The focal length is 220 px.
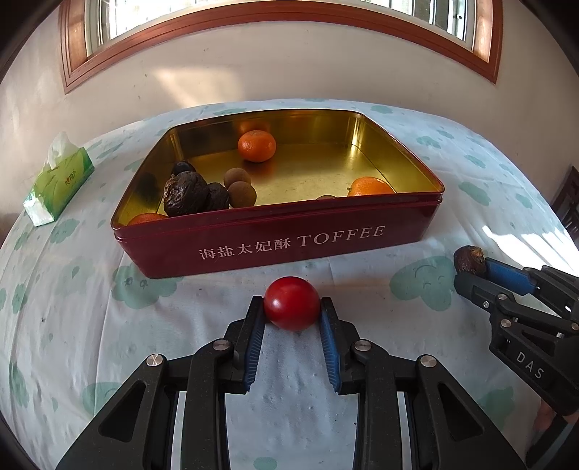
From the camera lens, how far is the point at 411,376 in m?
0.061

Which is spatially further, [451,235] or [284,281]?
[451,235]

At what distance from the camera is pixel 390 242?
15.6 centimetres

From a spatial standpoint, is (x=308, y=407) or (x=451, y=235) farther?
(x=451, y=235)

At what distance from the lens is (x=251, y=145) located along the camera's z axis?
0.215 m

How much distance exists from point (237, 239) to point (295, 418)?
10.4 centimetres

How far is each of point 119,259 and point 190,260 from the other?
8.5 centimetres

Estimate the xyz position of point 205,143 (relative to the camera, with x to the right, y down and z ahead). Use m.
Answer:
(-0.104, -0.123, 0.237)

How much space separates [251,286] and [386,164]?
185mm

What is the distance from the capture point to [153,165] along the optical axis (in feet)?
0.566

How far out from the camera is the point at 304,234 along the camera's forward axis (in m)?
0.133

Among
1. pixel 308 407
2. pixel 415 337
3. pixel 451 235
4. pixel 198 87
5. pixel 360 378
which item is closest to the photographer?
pixel 360 378

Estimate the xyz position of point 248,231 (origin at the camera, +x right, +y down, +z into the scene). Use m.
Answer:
(-0.023, -0.007, 0.122)

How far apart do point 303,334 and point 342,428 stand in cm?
5.9

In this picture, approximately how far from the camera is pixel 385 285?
13.9 centimetres

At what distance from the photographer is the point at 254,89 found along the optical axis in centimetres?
49.8

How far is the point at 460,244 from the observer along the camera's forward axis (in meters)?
0.161
